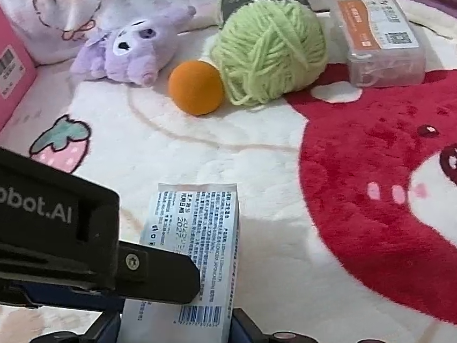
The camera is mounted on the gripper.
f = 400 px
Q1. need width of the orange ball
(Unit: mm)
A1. 39

